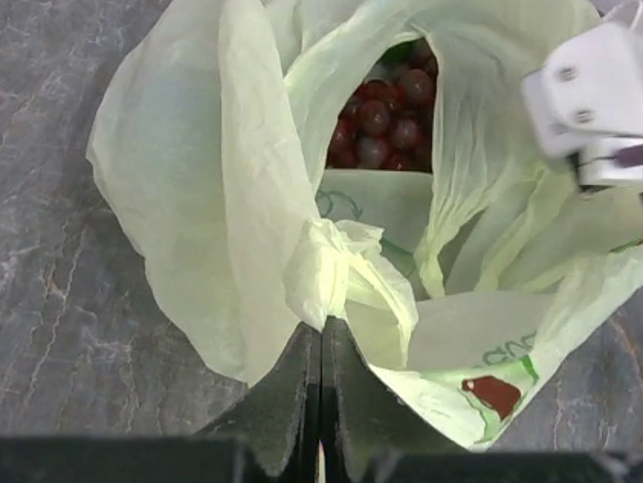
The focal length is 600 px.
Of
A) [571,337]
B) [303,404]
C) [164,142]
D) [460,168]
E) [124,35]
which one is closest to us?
[303,404]

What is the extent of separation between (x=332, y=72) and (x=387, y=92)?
0.063m

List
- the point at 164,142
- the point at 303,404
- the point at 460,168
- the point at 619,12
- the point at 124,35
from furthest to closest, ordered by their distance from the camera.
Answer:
the point at 619,12
the point at 124,35
the point at 460,168
the point at 164,142
the point at 303,404

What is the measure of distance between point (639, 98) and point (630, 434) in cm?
26.6

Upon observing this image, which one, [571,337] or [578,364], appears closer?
[571,337]

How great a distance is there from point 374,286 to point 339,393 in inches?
3.25

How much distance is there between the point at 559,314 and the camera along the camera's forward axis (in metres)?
0.240

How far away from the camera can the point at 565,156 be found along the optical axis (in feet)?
0.797

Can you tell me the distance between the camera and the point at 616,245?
280mm

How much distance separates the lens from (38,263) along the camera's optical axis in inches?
12.66

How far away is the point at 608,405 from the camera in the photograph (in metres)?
0.404

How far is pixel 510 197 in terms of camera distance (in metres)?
0.338

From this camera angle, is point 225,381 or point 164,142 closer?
point 164,142

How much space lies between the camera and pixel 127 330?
32.4cm

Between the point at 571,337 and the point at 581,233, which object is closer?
the point at 571,337

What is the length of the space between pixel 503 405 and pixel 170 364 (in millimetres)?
186

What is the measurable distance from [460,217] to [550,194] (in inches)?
1.97

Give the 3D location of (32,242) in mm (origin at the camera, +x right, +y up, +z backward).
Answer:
(-156, -1, -324)

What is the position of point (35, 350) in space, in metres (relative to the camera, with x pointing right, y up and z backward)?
(-0.147, -0.056, -0.306)

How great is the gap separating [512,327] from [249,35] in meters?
0.166

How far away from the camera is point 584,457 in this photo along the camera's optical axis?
0.034 m

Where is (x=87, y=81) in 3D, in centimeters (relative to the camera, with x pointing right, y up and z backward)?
(-14.2, 9.7, -36.6)

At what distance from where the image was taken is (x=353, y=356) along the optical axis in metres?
0.117
